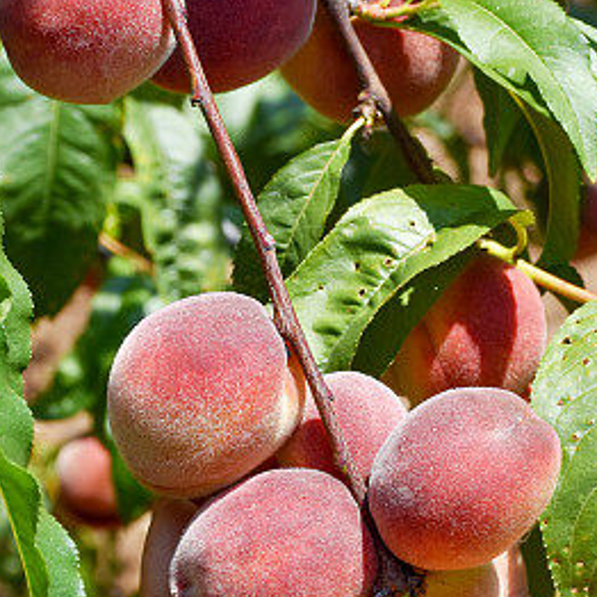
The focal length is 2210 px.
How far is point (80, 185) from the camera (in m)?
0.759
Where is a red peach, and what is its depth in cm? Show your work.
Pixel: (201, 395)
Opposite edges: (149, 488), (256, 301)
Size in the image = √((256 - 149)² + (488 - 301)²) = 215 px
Real size ≈ 5.4 cm
Depth = focal length × real size / size in the image = 2210 × 5.4 / 215 = 55.5 cm
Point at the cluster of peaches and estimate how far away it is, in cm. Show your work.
Pixel: (290, 484)
Opposite edges: (126, 461), (559, 461)
Size in the image = 559 - 126 = 433 px
Real size ≈ 10.8 cm
Depth = focal length × real size / size in the image = 2210 × 10.8 / 433 = 55.1 cm
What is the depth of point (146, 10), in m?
0.558
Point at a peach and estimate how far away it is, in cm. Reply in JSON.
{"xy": [272, 557], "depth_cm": 53.8}
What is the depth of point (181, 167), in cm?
81.0
